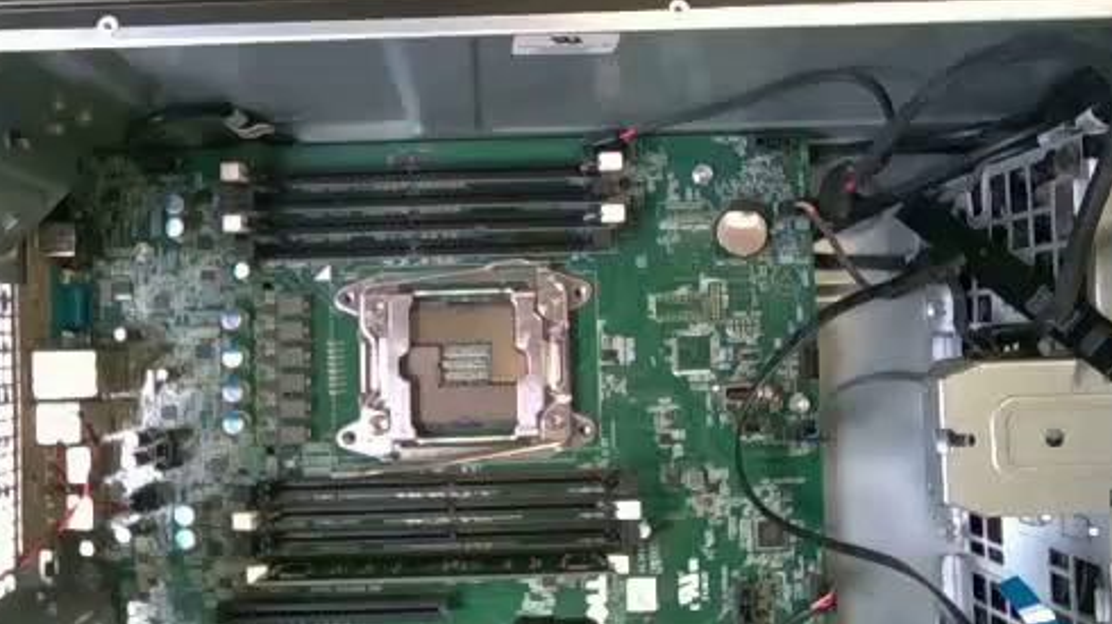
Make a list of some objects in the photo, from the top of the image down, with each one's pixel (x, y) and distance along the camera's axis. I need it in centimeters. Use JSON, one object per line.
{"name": "black cable", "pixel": [861, 78], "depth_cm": 27.1}
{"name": "black memory slot", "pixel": [541, 178], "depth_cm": 36.0}
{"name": "black memory slot", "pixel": [361, 203], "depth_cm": 36.0}
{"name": "black cable", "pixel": [865, 207], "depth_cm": 36.3}
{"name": "black memory slot", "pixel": [461, 223], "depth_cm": 36.0}
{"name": "black memory slot", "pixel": [582, 239], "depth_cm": 35.9}
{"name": "silver metal bracket", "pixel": [525, 307], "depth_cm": 35.6}
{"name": "black memory slot", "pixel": [491, 477], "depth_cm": 35.6}
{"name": "black memory slot", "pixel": [305, 495], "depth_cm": 35.5}
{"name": "black memory slot", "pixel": [434, 523], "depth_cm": 35.5}
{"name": "black memory slot", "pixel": [409, 543], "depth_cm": 35.4}
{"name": "black memory slot", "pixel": [330, 572], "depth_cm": 34.8}

